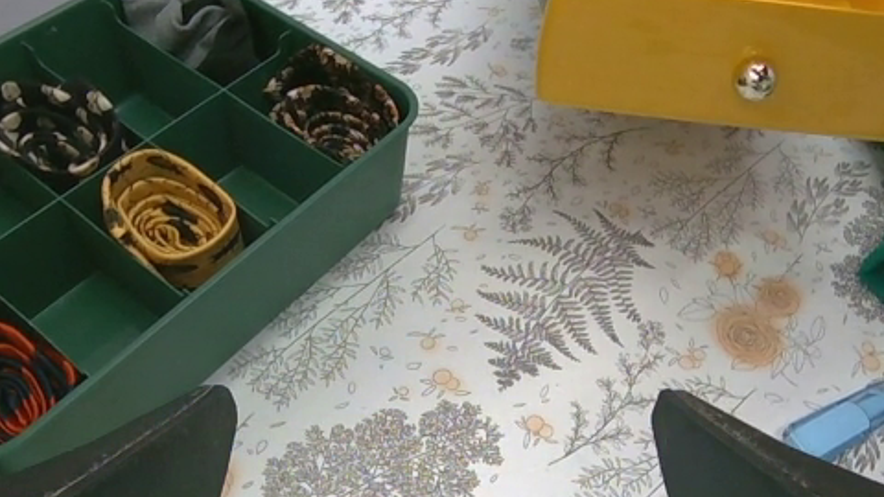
**After a vertical flip of this frame, where would the drawer located at 814,48 appear: left or right?
A) left
B) right**
B

**Which way, right or left, is the wrong direction to pan the camera to centre the drawer located at 814,48?
A) right
B) left**
B

